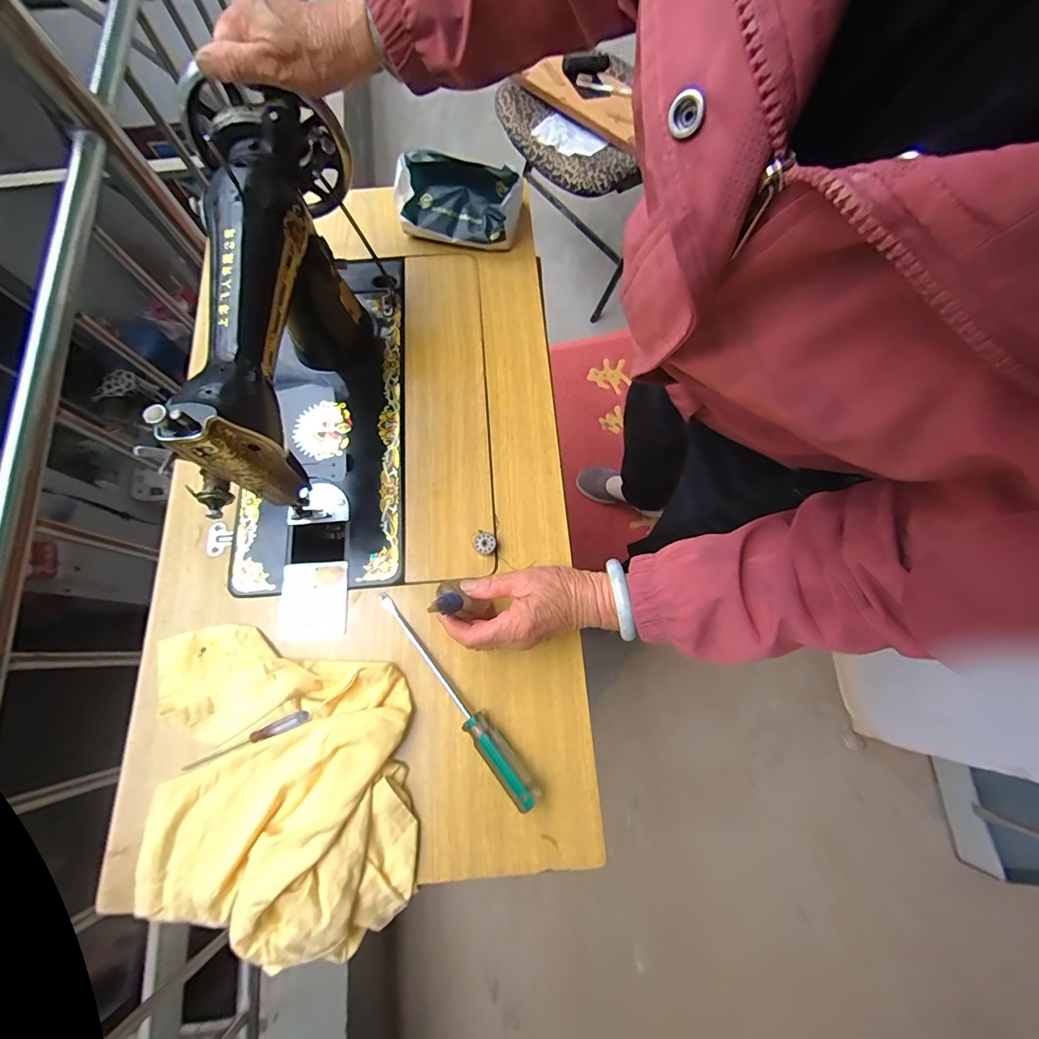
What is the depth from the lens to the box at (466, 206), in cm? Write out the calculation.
Edges: (394, 184), (522, 210)
Actual size across the line of sight ≈ 16.4 cm
Size in the image = √((522 − 394)² + (210 − 184)²) = 131 px
Focal length ≈ 440 px
Distance from the camera = focal length × actual size / size in the image = 440 × 16.4 / 131 = 55.1 cm
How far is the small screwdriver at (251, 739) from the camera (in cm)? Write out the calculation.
Edges: (185, 772), (308, 711)
Actual size across the line of sight ≈ 12.2 cm
Size in the image = √((308 − 185)² + (772 − 711)²) = 137 px
Distance from the camera = focal length × actual size / size in the image = 440 × 12.2 / 137 = 39.2 cm
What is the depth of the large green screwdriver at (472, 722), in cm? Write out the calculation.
Edges: (387, 595), (533, 809)
Actual size across the line of sight ≈ 24.0 cm
Size in the image = √((533 − 387)² + (809 − 595)²) = 259 px
Distance from the camera = focal length × actual size / size in the image = 440 × 24.0 / 259 = 40.8 cm
